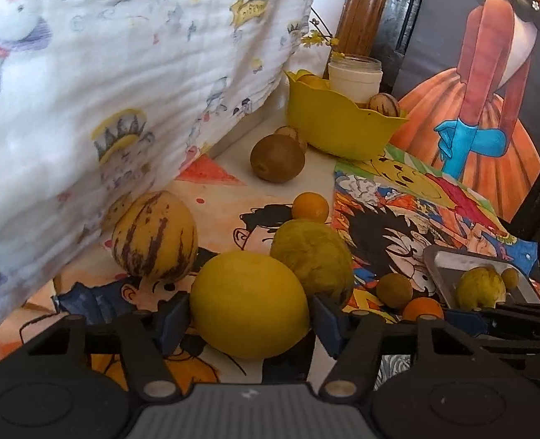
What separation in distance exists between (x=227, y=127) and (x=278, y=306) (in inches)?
7.67

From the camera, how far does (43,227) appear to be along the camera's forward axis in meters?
0.086

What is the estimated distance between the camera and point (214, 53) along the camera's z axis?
162 mm

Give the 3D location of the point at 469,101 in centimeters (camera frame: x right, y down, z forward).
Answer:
(55.8, -32.8, 68.5)

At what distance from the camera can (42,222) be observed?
8.4 centimetres

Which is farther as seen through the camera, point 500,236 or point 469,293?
point 500,236

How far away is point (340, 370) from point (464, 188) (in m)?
0.661

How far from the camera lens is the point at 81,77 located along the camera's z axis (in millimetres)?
78

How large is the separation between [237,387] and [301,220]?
0.145 m

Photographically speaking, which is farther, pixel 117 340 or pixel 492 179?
pixel 492 179

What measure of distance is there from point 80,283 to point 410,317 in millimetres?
213

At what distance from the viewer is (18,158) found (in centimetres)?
6.6

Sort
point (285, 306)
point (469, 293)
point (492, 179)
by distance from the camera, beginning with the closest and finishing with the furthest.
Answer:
point (285, 306), point (469, 293), point (492, 179)

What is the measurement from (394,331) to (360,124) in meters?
0.357

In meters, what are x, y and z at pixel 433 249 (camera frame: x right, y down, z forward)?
(0.175, 0.031, 0.296)

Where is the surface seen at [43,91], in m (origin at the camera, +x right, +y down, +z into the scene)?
(-0.065, -0.038, 0.066)

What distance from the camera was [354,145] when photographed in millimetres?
429

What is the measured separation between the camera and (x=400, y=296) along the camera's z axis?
213 mm

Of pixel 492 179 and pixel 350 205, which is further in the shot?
pixel 492 179

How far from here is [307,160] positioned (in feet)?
1.372

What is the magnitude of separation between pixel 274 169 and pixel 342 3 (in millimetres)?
420

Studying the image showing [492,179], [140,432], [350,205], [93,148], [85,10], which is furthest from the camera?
[492,179]

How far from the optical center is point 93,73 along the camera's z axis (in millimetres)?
83
